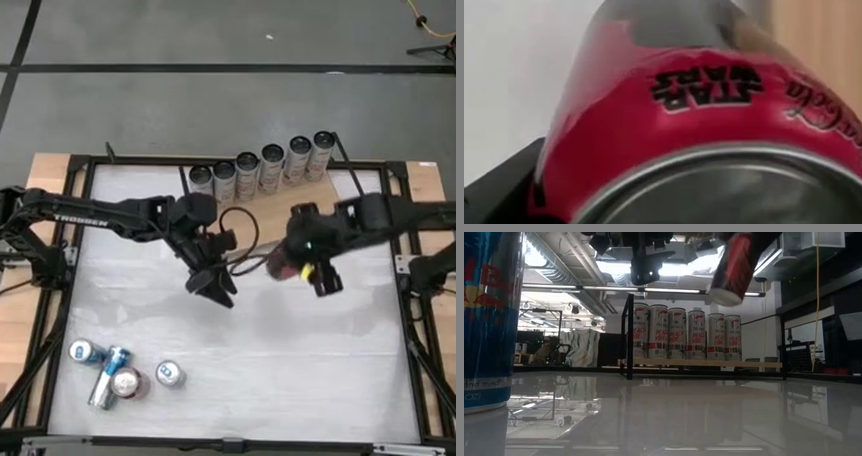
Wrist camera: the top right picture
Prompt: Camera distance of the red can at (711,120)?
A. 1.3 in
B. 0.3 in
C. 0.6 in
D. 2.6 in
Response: D

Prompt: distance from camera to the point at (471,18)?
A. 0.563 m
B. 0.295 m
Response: B

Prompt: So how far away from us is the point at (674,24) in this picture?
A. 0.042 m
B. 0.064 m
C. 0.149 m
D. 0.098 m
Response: D

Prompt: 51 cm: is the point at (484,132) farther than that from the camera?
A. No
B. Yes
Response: A

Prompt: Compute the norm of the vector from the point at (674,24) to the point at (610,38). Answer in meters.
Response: 0.017 m.

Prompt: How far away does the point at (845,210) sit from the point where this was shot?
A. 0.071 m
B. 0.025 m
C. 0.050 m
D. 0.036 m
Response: A

